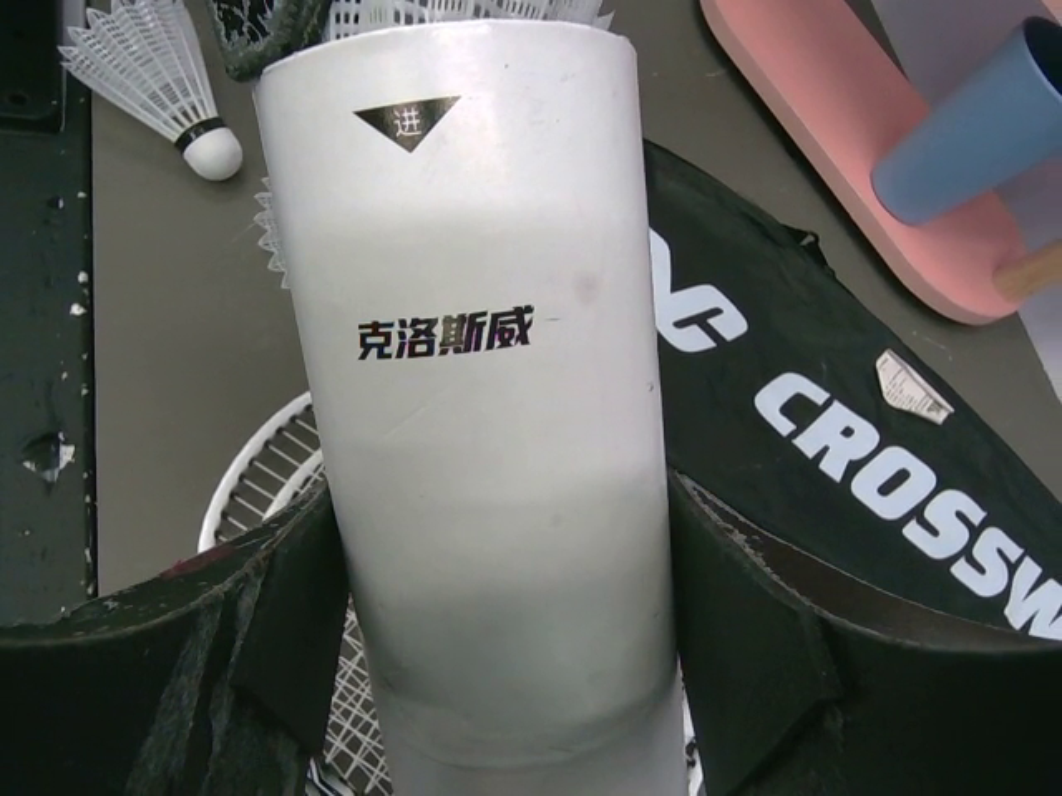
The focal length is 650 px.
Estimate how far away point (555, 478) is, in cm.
9.8
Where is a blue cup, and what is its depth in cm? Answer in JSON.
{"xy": [998, 125], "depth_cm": 42.1}
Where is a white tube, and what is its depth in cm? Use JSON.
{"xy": [455, 161], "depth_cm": 8.6}
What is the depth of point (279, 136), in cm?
9.4
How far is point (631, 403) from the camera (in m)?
0.105
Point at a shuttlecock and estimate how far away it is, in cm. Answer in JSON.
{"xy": [138, 57], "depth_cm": 29.8}
